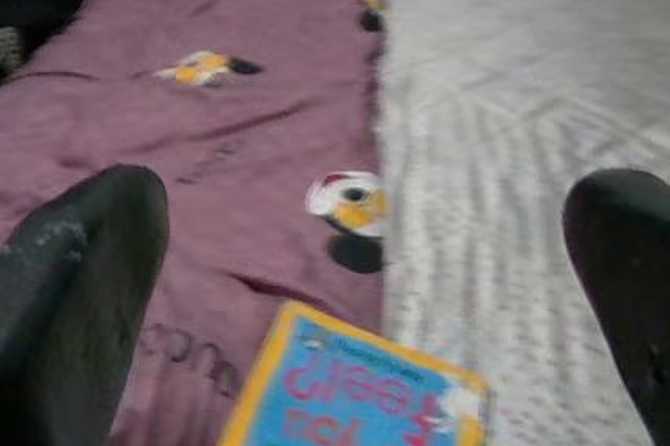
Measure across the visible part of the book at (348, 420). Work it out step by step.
Real span ≈ 17.5 cm
Opposite edges: (231, 420), (483, 420)
Span in pixels = 483 - 231 = 252 px
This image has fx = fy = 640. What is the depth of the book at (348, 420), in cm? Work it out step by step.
Depth = focal length * real span / span in pixels = 640 * 17.5 / 252 = 44.4 cm
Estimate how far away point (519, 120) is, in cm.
76.7
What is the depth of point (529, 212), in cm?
62.9
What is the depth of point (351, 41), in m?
0.876
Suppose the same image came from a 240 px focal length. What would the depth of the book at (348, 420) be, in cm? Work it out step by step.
Depth = focal length * real span / span in pixels = 240 * 17.5 / 252 = 16.7 cm
